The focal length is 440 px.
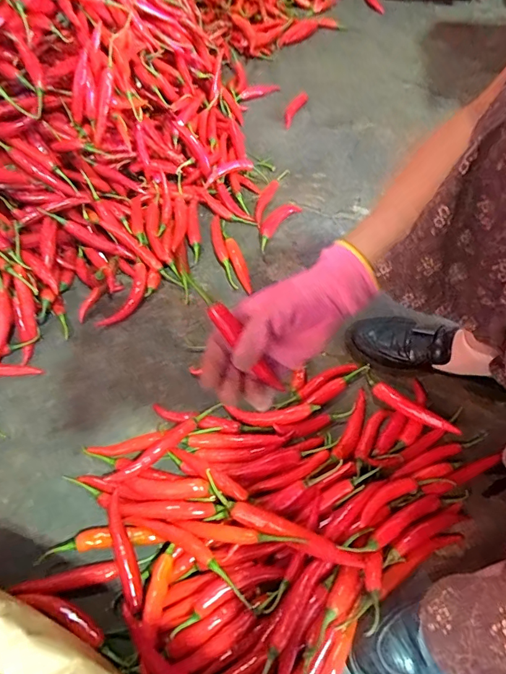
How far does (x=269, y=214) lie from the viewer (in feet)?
2.622

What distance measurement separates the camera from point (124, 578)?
473 mm

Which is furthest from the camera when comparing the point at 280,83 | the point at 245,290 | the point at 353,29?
the point at 353,29

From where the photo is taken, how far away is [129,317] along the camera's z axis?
2.244ft

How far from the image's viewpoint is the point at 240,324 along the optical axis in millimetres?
383

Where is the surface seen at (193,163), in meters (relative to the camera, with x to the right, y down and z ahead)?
(-0.107, -0.312, 0.810)

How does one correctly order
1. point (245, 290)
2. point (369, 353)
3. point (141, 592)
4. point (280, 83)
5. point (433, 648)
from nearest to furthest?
point (433, 648) → point (141, 592) → point (369, 353) → point (245, 290) → point (280, 83)

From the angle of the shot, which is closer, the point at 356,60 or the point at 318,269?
the point at 318,269

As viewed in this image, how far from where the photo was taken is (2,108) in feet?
2.046

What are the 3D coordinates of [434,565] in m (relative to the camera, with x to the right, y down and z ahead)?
(0.213, 0.269, 0.515)

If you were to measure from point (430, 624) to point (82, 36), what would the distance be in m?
0.842

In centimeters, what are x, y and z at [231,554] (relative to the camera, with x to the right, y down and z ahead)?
(-2.3, 23.5, 47.1)

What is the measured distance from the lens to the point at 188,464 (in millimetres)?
541

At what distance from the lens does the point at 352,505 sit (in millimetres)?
500

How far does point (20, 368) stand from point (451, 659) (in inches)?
23.75

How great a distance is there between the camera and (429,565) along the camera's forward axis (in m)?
0.513

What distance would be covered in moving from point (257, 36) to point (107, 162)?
661 mm

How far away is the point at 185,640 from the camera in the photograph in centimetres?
43.2

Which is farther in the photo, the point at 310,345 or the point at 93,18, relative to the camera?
the point at 93,18

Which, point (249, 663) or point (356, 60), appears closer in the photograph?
point (249, 663)

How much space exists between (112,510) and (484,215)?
0.466 meters

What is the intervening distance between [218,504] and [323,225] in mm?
521

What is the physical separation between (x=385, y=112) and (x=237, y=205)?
46.4 cm
